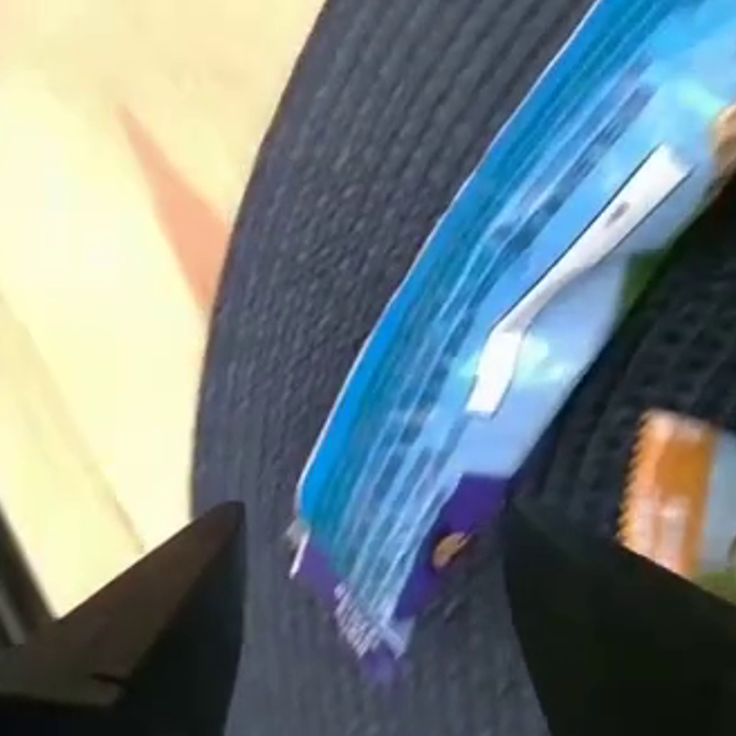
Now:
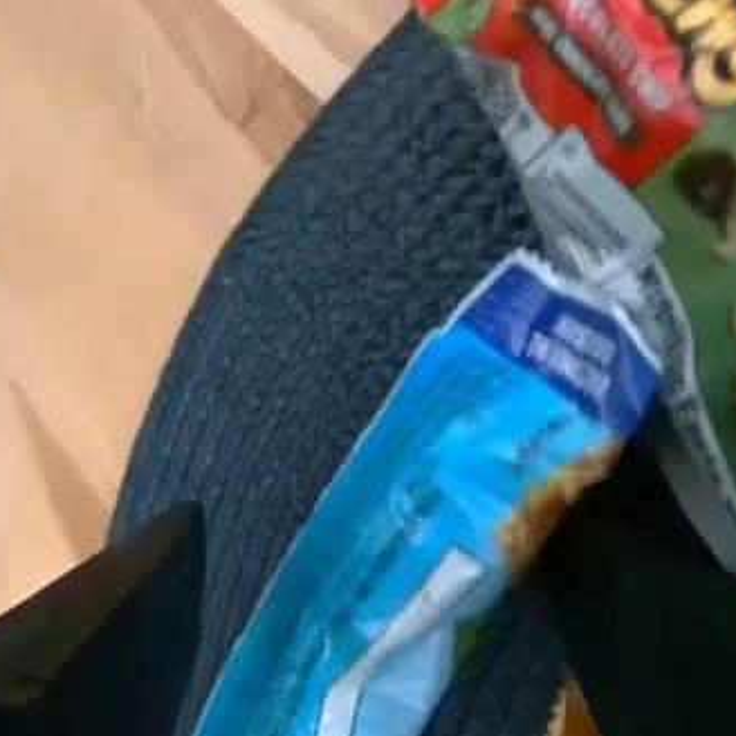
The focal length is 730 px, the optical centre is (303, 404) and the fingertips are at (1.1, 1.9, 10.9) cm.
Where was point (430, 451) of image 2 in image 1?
[634, 58]
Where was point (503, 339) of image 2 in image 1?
out of view
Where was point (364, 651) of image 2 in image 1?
[540, 276]
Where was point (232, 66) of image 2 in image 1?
out of view
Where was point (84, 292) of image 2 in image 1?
out of view
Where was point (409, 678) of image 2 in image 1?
[581, 311]
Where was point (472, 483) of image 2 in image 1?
[689, 76]
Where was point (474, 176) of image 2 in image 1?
out of view
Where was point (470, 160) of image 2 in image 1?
out of view
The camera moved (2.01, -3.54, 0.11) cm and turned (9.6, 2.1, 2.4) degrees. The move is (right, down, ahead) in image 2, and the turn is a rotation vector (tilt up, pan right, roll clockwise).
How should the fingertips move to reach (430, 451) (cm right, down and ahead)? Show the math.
Match in image 1: (634, 58)
Lens distortion: small
With the camera's turn undone = (634, 58) rotated by (-9.6, -2.1, -2.4) degrees = (572, 190)
Disparity in y = 190 − 451 = -261 px
Pixels from centre = 190 − 404 = -214 px
Depth = (focal length × move down − pixels from centre × move ahead) / disparity = (730 × (-3.54) − (-214) × 0.11) / (-261) = (-2584.2 − (-23.54)) / (-261) = -2560.66 / (-261) = 9.8 cm
Right of the camera = (x − centre x) × depth / focal length = (430 − 303) × 9.8 / 730 = 1.7 cm
Down from the camera = (y − centre y) × depth / focal length = (451 − 404) × 9.8 / 730 = 0.6 cm
Offset = (right, down, depth) − fingertips = (1.7, 0.6, 9.8) − (1.1, 1.9, 10.9) = (0.6, -1.3, -1.1) cm
If I closed now, would that point be between the fingertips? maybe
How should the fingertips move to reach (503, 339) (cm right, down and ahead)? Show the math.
Match in image 1: out of view, so can't triangulate
Depth ≈ 9.0 cm
Right of the camera = (x − centre x) × depth / focal length = (503 − 303) × 9.0 / 730 = 2.5 cm
Down from the camera = (y − centre y) × depth / focal length = (339 − 404) × 9.0 / 730 = -0.8 cm
Offset = (right, down, depth) − fingertips = (2.5, -0.8, 9.0) − (1.1, 1.9, 10.9) = (1.4, -2.7, -1.9) cm
If I closed now, would that point be between the fingertips? no
